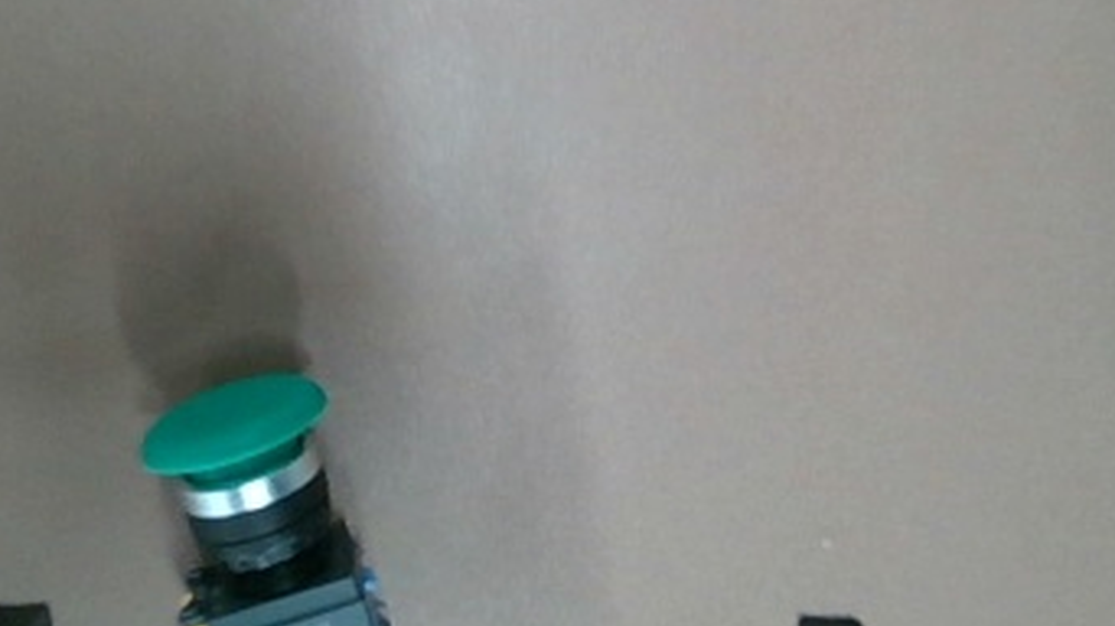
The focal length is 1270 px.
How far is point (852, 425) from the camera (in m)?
0.304
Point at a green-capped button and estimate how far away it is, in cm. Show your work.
Position in the image: (239, 428)
Edges: (144, 463), (327, 402)
Apparent size = sqrt((327 - 144)^2 + (463 - 402)^2) = 193 px
Physical size ≈ 3.7 cm
Distance from the camera = focal length * physical size / apparent size = 1270 * 3.7 / 193 = 24.3 cm
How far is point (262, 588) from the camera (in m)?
0.256
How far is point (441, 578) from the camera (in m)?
0.289
